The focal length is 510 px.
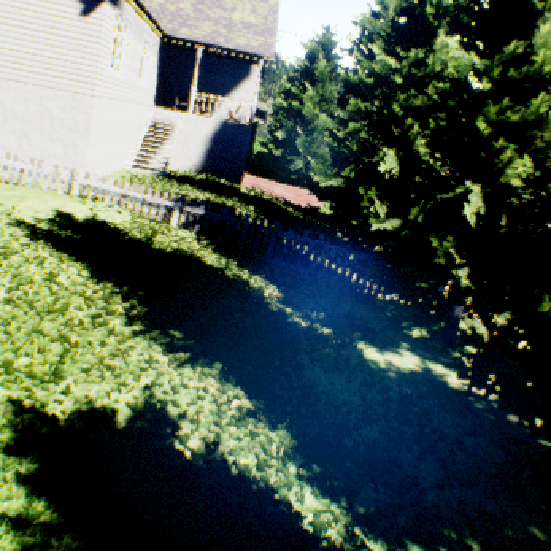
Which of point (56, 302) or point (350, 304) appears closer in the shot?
point (56, 302)

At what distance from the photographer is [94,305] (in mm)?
8063

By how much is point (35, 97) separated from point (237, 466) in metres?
13.3

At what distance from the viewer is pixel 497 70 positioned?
28.7 feet

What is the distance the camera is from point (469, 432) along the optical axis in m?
8.15

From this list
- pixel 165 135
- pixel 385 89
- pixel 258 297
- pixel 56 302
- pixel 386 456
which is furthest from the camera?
pixel 165 135

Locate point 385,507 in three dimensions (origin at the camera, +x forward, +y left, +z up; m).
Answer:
(6.08, -1.28, -2.59)

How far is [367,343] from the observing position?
10760 millimetres

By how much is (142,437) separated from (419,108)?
39.8 ft

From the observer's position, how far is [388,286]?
10740 mm

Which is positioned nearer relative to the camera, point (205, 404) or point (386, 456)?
point (205, 404)

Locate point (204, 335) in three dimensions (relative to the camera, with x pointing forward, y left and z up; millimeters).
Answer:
(8171, 1067, -885)

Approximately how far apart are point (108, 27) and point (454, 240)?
12032 mm

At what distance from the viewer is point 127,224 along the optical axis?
512 inches

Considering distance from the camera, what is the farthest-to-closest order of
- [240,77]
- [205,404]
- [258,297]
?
1. [240,77]
2. [258,297]
3. [205,404]

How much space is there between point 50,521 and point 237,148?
22.4 metres

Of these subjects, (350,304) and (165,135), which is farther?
(165,135)

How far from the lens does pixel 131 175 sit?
19096 millimetres

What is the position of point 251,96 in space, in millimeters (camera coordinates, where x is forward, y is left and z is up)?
(26855, 1233, 9846)

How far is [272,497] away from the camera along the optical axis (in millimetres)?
5381

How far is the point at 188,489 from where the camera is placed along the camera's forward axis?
5.15 metres

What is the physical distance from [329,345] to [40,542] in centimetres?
656

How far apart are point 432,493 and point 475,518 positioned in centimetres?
54
